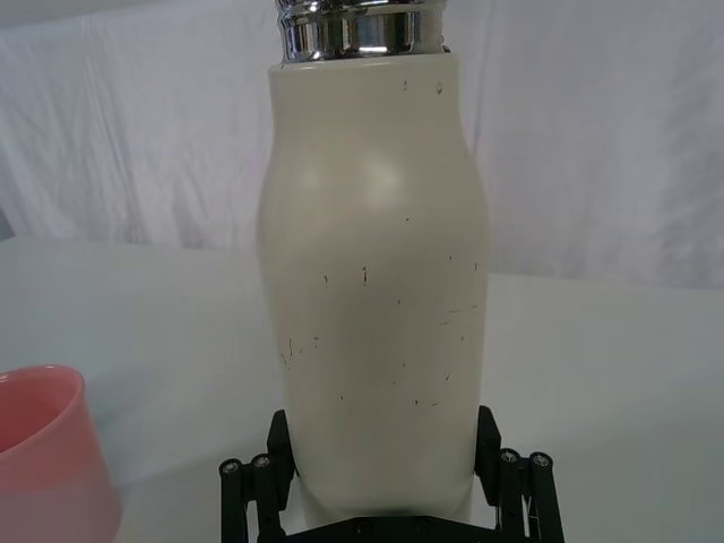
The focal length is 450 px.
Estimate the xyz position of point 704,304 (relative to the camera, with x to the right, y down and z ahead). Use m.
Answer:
(0.299, 0.023, 0.389)

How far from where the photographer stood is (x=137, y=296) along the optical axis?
502 millimetres

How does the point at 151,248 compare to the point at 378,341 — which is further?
the point at 151,248

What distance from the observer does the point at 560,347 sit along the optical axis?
348 millimetres

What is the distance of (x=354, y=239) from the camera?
10.2cm

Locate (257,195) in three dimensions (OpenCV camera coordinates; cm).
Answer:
(-14.7, -11.4, 60.8)

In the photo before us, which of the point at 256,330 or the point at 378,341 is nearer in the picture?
the point at 378,341

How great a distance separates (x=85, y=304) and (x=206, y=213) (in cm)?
21.8

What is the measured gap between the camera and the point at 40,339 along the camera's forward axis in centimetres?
42.6

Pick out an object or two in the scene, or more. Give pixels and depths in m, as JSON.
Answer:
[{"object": "thermos", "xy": [372, 283], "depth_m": 0.106}]

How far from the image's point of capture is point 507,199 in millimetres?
490

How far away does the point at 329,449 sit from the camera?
0.443 ft

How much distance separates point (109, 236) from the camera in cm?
74.3

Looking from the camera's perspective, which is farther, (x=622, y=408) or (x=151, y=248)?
(x=151, y=248)

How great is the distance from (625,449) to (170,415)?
28.8 cm

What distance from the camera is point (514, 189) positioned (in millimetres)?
484

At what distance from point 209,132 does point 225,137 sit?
0.082 feet

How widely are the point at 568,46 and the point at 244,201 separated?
42.7 centimetres
